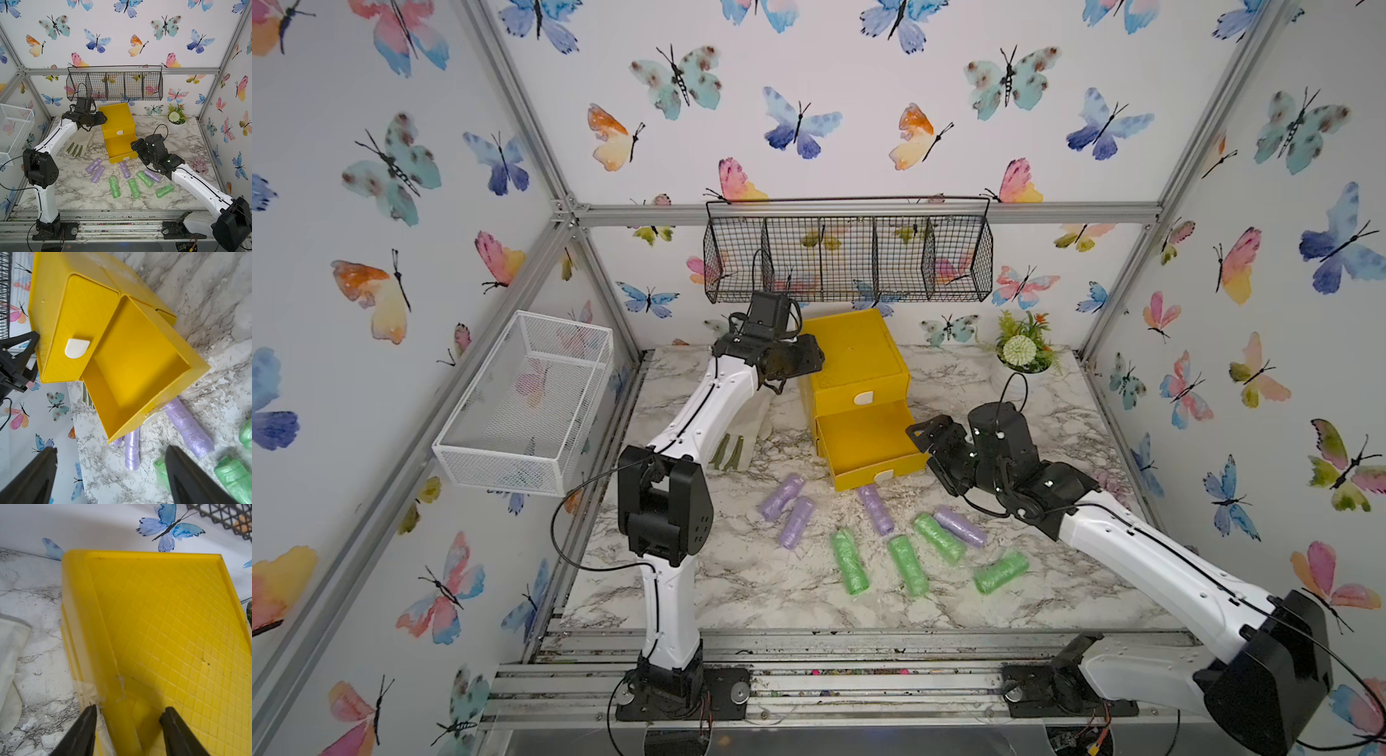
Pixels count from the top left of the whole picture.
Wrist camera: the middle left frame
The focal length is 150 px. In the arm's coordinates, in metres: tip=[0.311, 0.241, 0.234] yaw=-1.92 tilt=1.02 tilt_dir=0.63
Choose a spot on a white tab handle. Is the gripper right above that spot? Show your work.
White tab handle: pixel (77, 347)
Spot straight below the gripper: (225, 410)
Offset right in the picture ≈ -0.131 m
Offset up in the picture ≈ 0.092 m
Picture right, in the arm's axes = (cos(yaw), sin(yaw)) = (cos(-1.92), sin(-1.92)) = (-0.342, -0.940)
Picture up, in the arm's axes = (-sin(yaw), cos(yaw)) = (0.940, -0.342)
Move = offset right × picture right + offset up × picture up = -0.131 × (-0.342, -0.940) + 0.092 × (0.940, -0.342) = (0.131, 0.092) m
New position = tip + move = (0.311, 0.241) + (0.131, 0.092) = (0.442, 0.333) m
Distance to move = √(0.131² + 0.092²) = 0.160 m
Lined up (within 0.02 m)? 0.160 ≥ 0.02, so no
